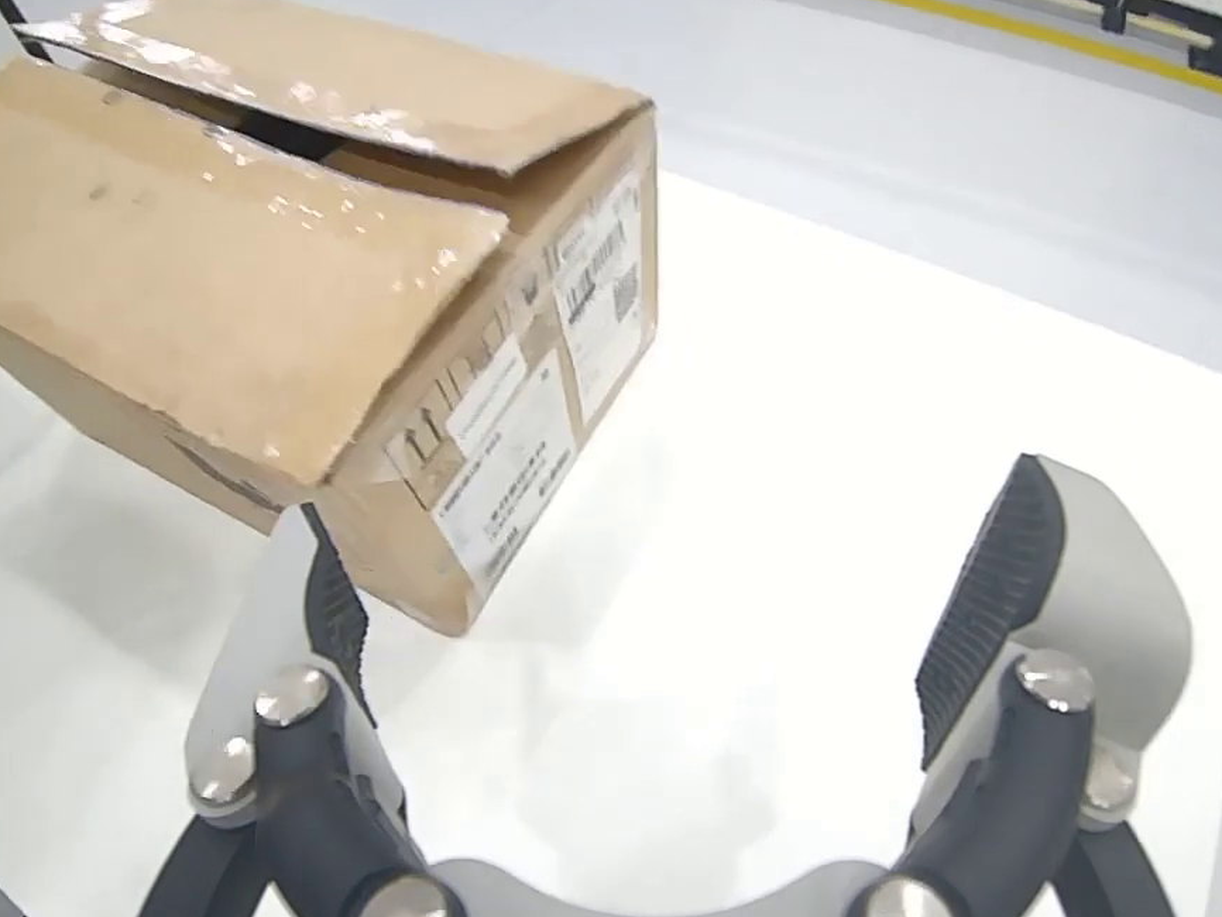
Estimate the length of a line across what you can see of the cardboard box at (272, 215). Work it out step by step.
True size ≈ 35.9 cm
Endpoints: (5, 67), (610, 402)
Apparent size = √((610 - 5)² + (402 - 67)²) = 692 px
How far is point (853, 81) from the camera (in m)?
1.687
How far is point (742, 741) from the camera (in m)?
0.333
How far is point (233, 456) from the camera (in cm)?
22.7
